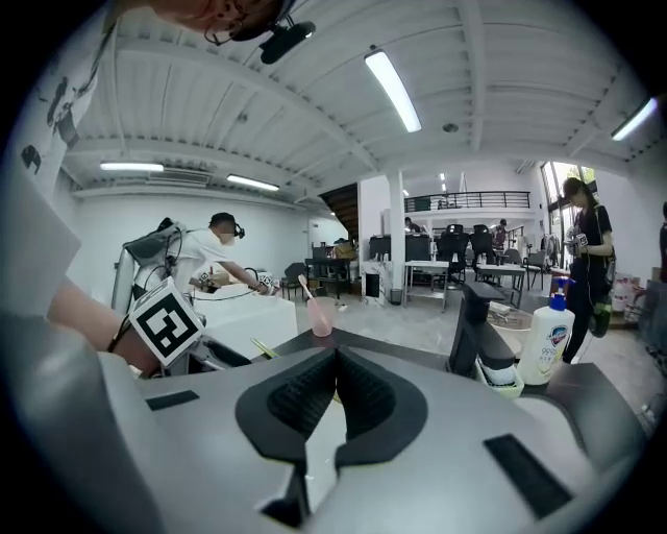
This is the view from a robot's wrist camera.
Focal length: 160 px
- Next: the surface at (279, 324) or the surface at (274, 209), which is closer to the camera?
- The surface at (279, 324)
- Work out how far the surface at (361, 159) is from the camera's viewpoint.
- 2.74 meters
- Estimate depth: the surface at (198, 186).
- 2.85 meters
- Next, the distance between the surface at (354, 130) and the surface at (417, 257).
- 2.71 meters
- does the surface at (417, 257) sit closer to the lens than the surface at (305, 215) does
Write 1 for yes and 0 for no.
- 1
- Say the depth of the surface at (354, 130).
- 2.16 meters
